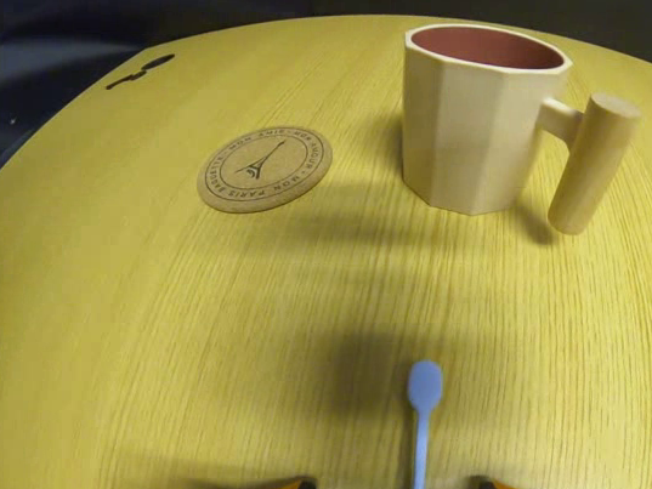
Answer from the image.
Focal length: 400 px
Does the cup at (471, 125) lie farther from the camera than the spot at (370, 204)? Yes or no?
no
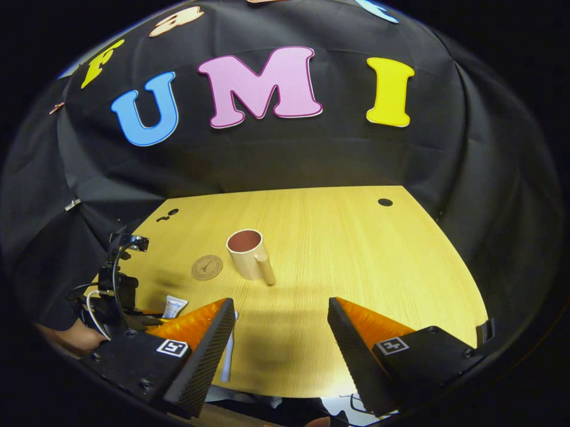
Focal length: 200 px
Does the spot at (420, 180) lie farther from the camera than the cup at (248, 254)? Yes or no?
yes
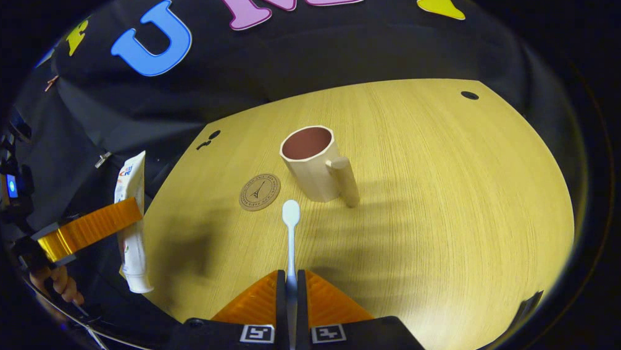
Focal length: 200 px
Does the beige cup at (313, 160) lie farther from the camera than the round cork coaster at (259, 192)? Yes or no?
no
